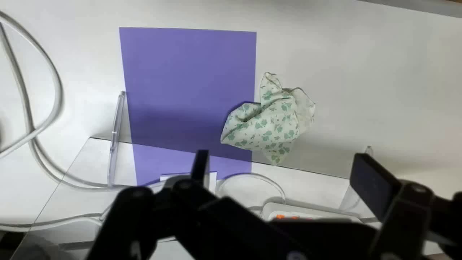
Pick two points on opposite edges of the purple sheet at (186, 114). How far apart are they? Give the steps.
Physical span ≈ 28.3 cm
Opposite edges: (185, 166), (188, 29)
Span in the image = √((188 - 185)² + (166 - 29)²) = 137 px
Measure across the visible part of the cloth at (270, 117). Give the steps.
Physical span ≈ 17.1 cm
Opposite edges: (246, 149), (293, 89)
Span in the image = √((293 - 246)² + (149 - 89)²) = 76 px
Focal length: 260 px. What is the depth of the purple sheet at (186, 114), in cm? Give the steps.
Distance from the camera = focal length · physical span / span in the image = 260 · 28.3 / 137 = 53.7 cm
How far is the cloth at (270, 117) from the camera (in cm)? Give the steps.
Distance from the camera = focal length · physical span / span in the image = 260 · 17.1 / 76 = 58.5 cm
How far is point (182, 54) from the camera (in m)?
0.510
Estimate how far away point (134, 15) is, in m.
0.469
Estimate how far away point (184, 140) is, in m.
0.567
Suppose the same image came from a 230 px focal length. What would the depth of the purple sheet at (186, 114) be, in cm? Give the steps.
Distance from the camera = focal length · physical span / span in the image = 230 · 28.3 / 137 = 47.5 cm
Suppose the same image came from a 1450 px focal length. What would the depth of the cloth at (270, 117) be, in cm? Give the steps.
Distance from the camera = focal length · physical span / span in the image = 1450 · 17.1 / 76 = 326.3 cm
